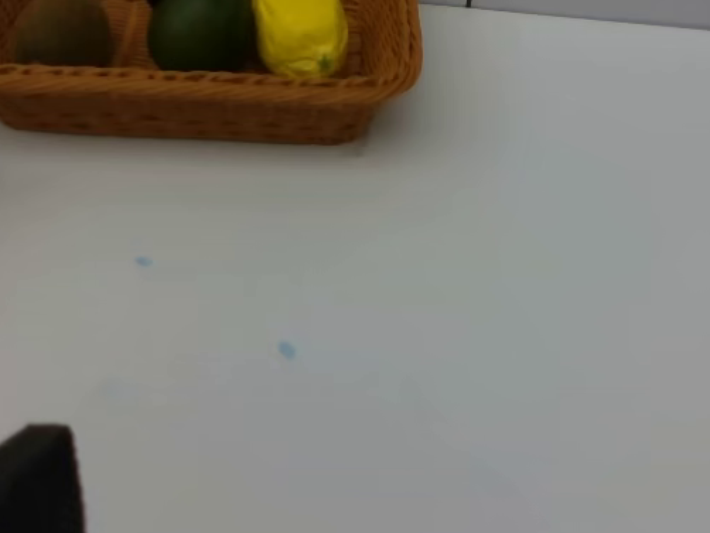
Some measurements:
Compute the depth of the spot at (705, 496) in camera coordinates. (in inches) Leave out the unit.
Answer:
16.2
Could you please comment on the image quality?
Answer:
Slightly soft and a little grainy
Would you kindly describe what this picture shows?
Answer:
A brown wicker basket holding fruit-like or vegetable-like items, one of them bright yellow, sits at the top left of a mostly empty white surface, with a dark object at the lower left edge.
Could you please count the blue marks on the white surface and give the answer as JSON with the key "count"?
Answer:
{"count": 2}
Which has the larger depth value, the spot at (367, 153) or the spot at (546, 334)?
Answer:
spot at (367, 153)
